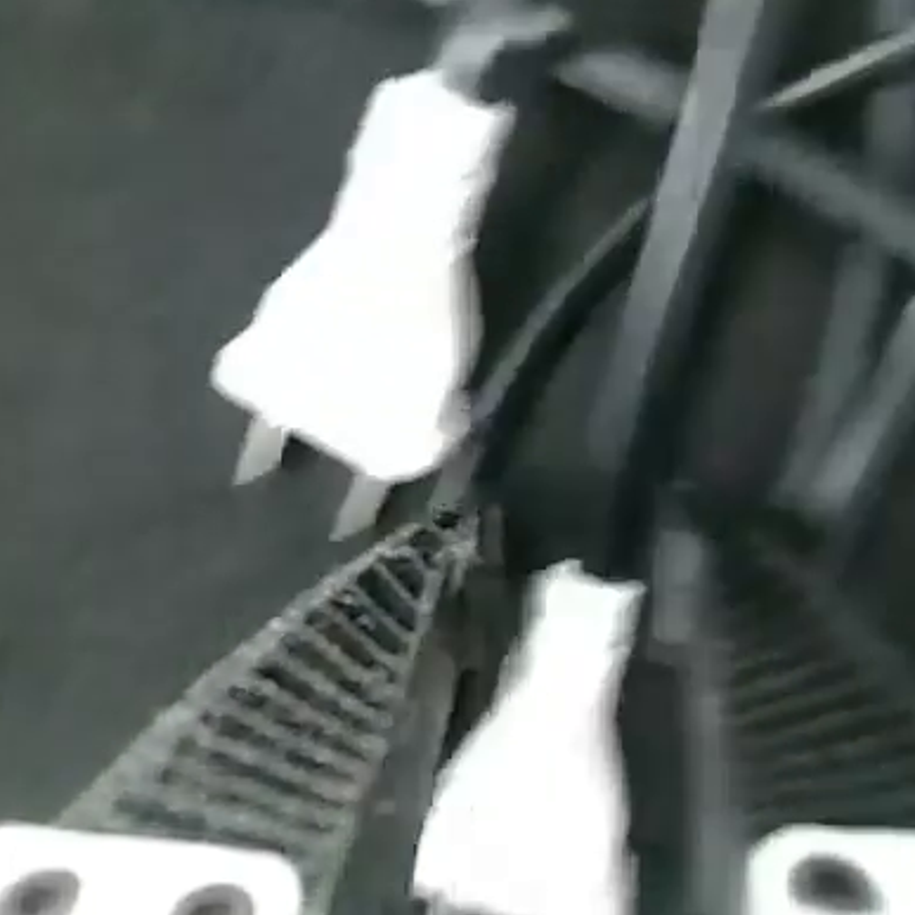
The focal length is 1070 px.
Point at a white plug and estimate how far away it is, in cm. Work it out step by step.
Location: (355, 353)
Endpoints: (312, 442), (509, 111)
Size in the image = √((509 - 312)² + (442 - 111)²) = 385 px
Physical size ≈ 3.8 cm
Distance from the camera = focal length · physical size / size in the image = 1070 · 3.8 / 385 = 10.6 cm
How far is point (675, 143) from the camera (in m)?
0.105
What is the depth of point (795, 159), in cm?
10.4
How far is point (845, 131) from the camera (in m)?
0.108
